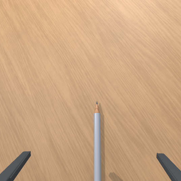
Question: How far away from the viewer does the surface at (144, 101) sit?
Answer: 20.5 centimeters

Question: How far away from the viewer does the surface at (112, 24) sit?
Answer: 24.4 centimeters

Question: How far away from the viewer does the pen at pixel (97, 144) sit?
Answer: 19.6 centimeters

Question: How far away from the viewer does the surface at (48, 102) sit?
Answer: 23.4 centimeters

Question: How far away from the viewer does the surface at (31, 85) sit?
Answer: 24.7 centimeters

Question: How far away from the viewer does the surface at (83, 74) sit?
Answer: 23.3 centimeters

